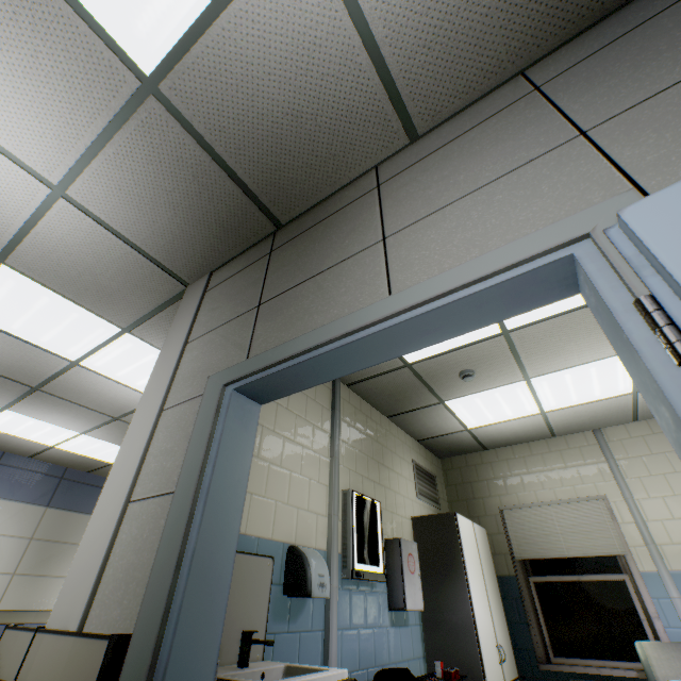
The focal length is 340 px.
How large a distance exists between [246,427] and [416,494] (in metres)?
3.72

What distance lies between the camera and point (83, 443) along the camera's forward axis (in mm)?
5547

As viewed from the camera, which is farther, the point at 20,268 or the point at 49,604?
the point at 49,604

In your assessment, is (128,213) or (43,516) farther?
(43,516)

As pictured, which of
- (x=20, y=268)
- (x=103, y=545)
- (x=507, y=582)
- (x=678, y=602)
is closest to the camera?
(x=103, y=545)

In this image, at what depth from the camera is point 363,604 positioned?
2.95m

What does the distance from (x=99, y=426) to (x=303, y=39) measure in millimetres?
5538

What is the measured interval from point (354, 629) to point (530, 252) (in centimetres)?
315

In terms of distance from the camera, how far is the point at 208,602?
4.01 ft

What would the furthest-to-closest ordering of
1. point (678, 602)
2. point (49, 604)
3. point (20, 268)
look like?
point (49, 604), point (678, 602), point (20, 268)

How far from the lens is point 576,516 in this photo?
449cm

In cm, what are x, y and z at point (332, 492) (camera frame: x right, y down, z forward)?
(-7, 136, 305)

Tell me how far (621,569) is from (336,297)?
5.26 m

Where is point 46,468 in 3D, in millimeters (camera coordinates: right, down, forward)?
(-5448, 2374, 6305)

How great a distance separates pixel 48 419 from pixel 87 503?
2.83 metres

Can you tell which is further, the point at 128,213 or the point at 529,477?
the point at 529,477

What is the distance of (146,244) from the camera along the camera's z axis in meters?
2.47

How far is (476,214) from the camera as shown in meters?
1.33

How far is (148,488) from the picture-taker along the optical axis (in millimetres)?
1628

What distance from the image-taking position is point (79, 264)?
2.62 metres

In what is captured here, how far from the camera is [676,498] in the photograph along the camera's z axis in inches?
162

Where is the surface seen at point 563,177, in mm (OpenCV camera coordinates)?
(772, -566, 1180)

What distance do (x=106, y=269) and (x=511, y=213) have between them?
9.30 ft
